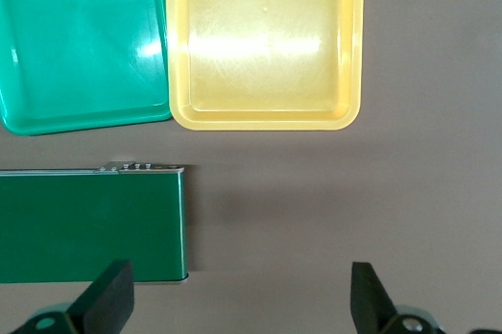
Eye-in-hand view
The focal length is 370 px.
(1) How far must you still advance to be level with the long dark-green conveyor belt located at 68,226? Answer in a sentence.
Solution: The long dark-green conveyor belt located at 68,226 lies ahead of the gripper tips, along the gripper axis, by 31.8 cm.
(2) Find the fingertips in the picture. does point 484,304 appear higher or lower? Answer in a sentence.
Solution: In the picture, point 484,304 appears lower than the fingertips.
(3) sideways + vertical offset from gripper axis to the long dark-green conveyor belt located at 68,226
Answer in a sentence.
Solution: The sideways and vertical offset from the gripper's axis to the long dark-green conveyor belt located at 68,226 is 25.5 cm left and 9.7 cm down.
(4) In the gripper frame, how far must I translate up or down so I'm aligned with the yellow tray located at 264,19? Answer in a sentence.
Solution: In end-effector coordinates, the vertical delta from the gripper's pointing axis to the yellow tray located at 264,19 is 18.1 cm up.
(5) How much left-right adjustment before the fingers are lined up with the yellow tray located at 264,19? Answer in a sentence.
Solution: The arm's lateral step to align the jaws with the yellow tray located at 264,19 is 0.5 cm right.
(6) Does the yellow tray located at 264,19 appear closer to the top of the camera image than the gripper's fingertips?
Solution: Yes.
